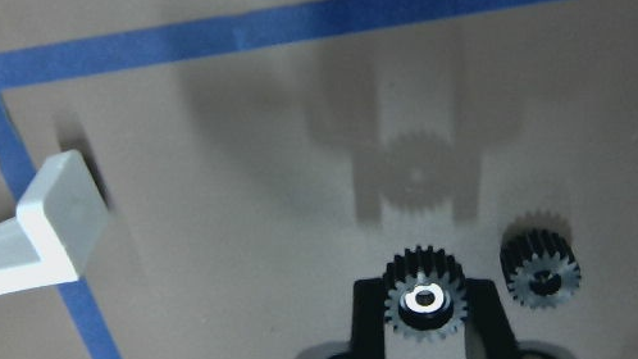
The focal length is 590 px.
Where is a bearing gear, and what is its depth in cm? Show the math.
Location: (427, 307)
Edges: (423, 250), (426, 337)
Apparent size = sqrt((426 - 423)^2 + (337 - 250)^2) = 87 px
Actual size ≈ 2.1 cm
Distance from the camera = focal length * actual size / apparent size = 590 * 2.1 / 87 = 14.2 cm
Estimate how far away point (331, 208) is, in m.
0.173
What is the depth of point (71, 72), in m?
0.154
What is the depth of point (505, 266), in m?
0.177
